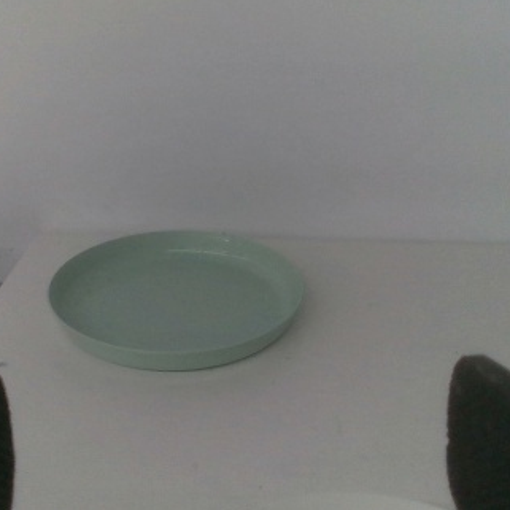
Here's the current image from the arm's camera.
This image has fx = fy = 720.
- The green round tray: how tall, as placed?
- It's 1.9 cm tall.
